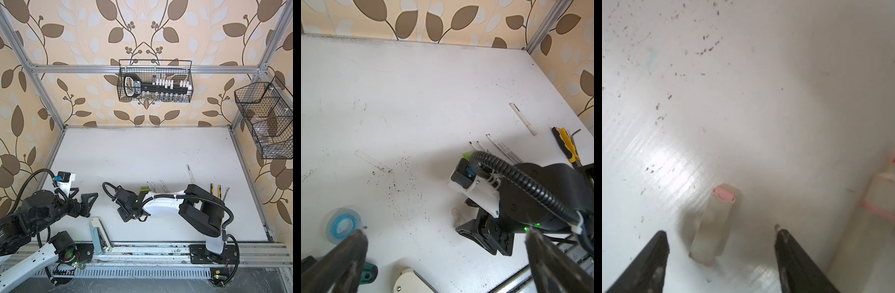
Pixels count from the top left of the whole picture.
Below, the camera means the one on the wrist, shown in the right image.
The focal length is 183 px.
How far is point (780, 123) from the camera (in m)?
0.10
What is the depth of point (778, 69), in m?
0.10
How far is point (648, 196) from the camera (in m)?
0.11
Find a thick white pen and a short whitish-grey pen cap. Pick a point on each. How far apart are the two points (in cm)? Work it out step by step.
Thick white pen: pixel (873, 212), depth ~ 8.8 cm
Short whitish-grey pen cap: pixel (713, 224), depth ~ 9.8 cm
Offset across the image ~ 7.7 cm
Depth offset = 9.8 - 8.8 = 1.0 cm
Straight-line distance = sqrt(offset across the image**2 + depth offset**2) = sqrt(7.7**2 + 1.0**2) = 7.8 cm
